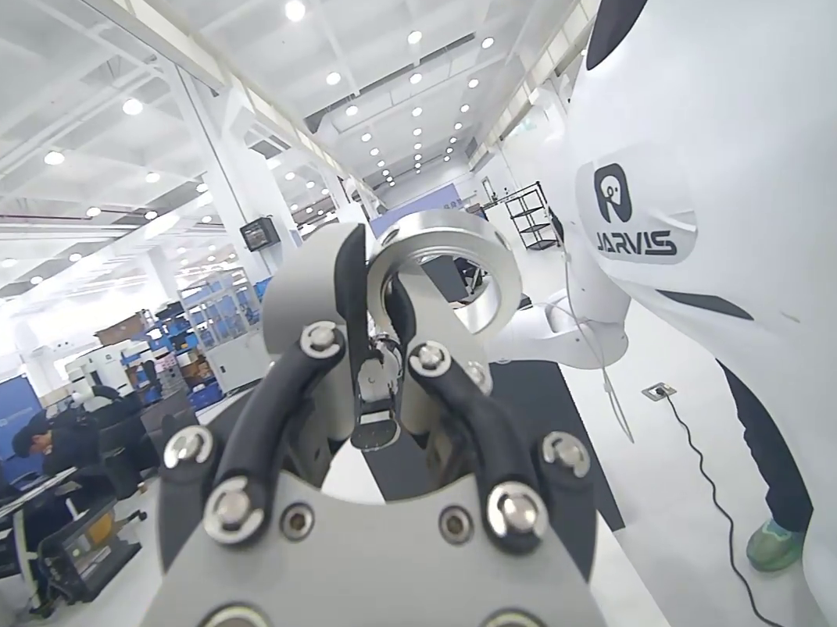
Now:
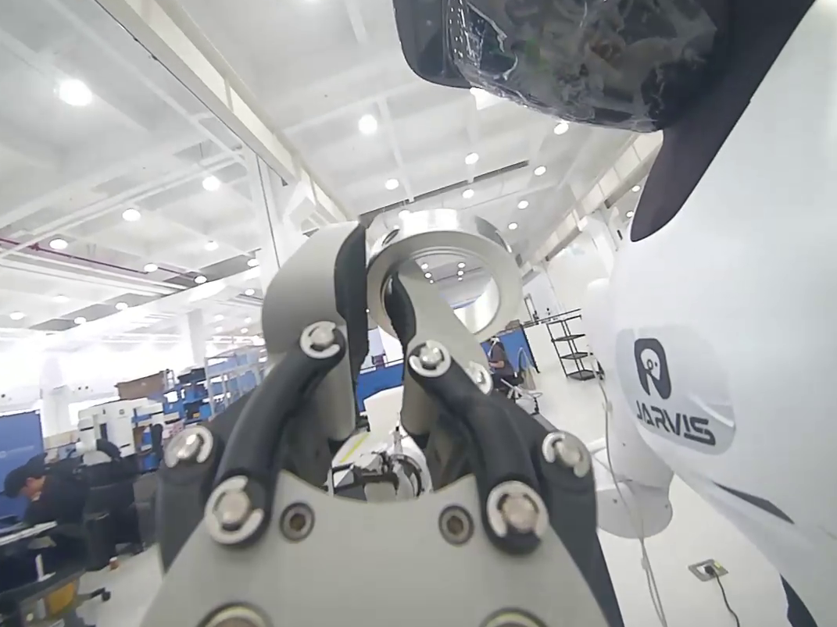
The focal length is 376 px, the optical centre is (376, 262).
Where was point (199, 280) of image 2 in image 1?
[150, 216]
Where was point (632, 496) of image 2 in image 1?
[593, 334]
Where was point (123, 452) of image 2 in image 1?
[121, 392]
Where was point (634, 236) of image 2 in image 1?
[591, 65]
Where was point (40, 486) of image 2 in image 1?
[48, 441]
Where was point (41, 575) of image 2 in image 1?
[76, 515]
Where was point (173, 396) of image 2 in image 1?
[156, 333]
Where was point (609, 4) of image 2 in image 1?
out of view
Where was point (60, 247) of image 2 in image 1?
out of view
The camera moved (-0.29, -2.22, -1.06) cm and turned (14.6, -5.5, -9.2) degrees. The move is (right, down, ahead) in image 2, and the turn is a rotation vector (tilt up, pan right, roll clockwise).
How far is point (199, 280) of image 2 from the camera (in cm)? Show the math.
Same point in image 1: (150, 216)
Lens distortion: small
Without the rotation = (150, 216) rotated by (-14.6, 5.5, 9.2) degrees = (200, 281)
Shift in x = 200 - 199 = 1 px, too small to triangulate
Depth ≈ 727.0 cm
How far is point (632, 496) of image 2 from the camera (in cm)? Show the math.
Same point in image 1: (593, 334)
Lens distortion: too large to triangulate
Depth ≈ 46.9 cm
